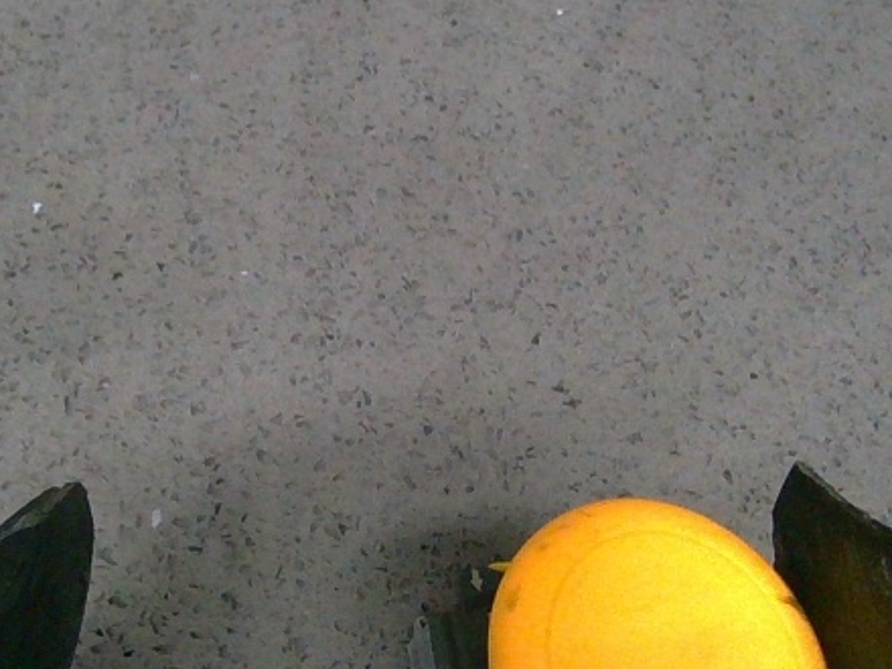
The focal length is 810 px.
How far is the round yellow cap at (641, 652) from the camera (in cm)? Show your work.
Actual size ≈ 3.5 cm
Edges: (489, 652), (822, 652)
Size in the image = 822 - 489 = 333 px
Distance = focal length * actual size / size in the image = 810 * 3.5 / 333 = 8.5 cm
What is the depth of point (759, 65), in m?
0.267
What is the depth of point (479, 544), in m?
0.165
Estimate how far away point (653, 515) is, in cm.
9.3
